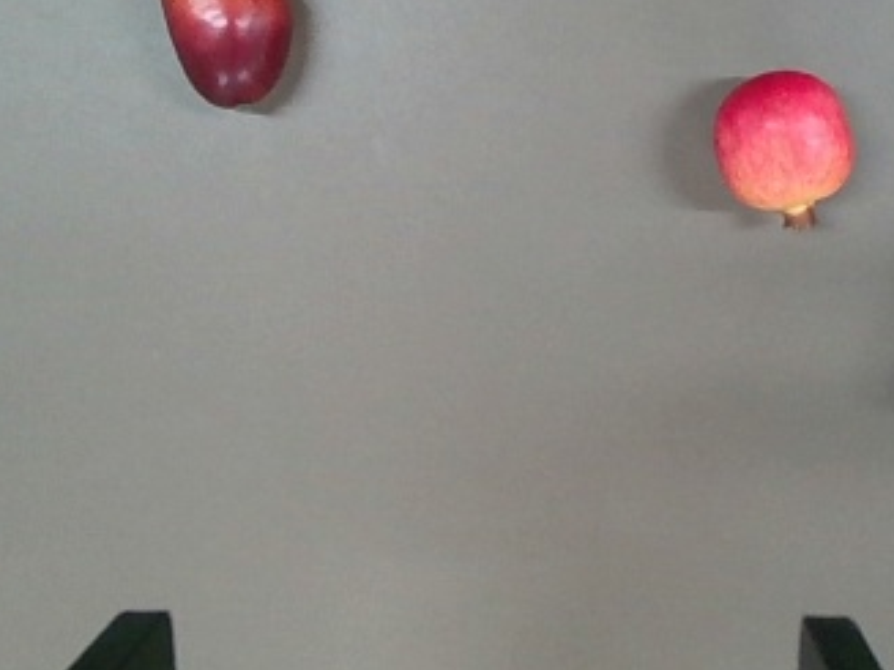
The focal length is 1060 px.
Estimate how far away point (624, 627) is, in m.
0.68
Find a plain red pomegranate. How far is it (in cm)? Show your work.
Pixel: (783, 143)
Edge pixels: (746, 204), (821, 80)
Size in the image = √((821 - 746)² + (204 - 80)²) = 145 px
Real size ≈ 7.7 cm
Depth = focal length × real size / size in the image = 1060 × 7.7 / 145 = 56.3 cm
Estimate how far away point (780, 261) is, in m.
0.64
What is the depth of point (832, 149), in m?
0.56
